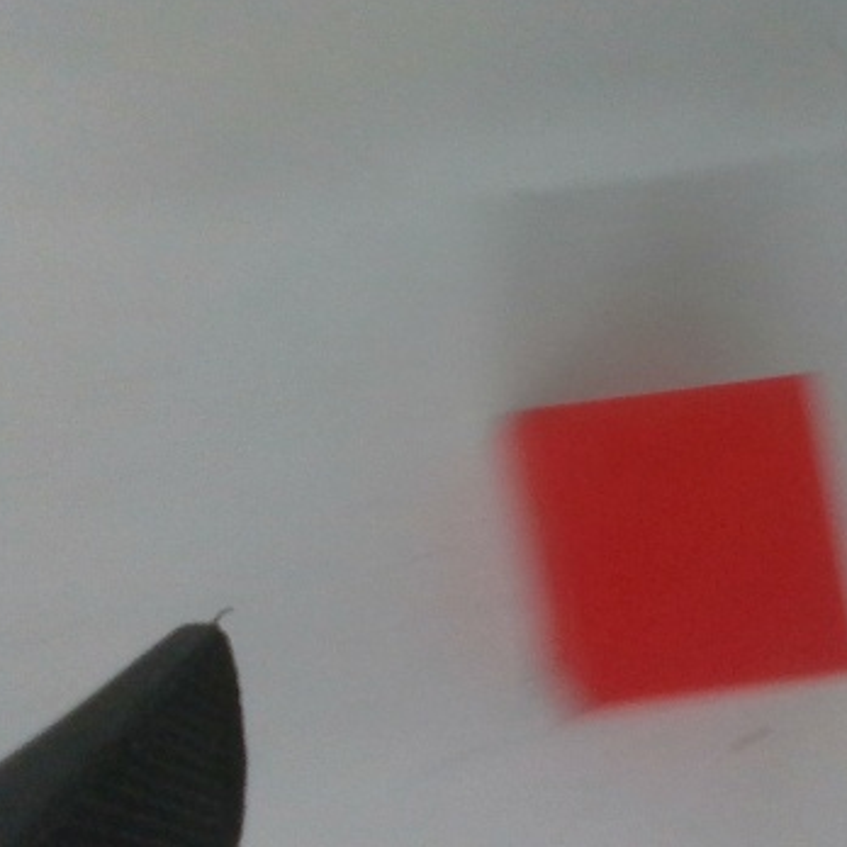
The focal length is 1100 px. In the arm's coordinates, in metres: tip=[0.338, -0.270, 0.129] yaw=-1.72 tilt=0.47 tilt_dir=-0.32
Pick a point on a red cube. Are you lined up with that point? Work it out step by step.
Red cube: pixel (685, 536)
Spot straight below the gripper: (546, 617)
Gap right in the image ≈ 0.023 m
Gap up in the image ≈ 0.013 m
Image right, in the arm's axes = (cos(yaw), sin(yaw)) = (cos(-1.72), sin(-1.72)) = (-0.149, -0.989)
Image up, in the arm's axes = (-sin(yaw), cos(yaw)) = (0.989, -0.149)
Move = gap right × image right + gap up × image up = 0.023 × (-0.149, -0.989) + 0.013 × (0.989, -0.149) = (0.009, -0.025) m
Target = tip + move = (0.338, -0.270) + (0.009, -0.025) = (0.347, -0.295) m
Distance to move = √(0.009² + (-0.025)²) = 0.027 m
Lined up (within 0.02 m)? 0.027 ≥ 0.02, so no
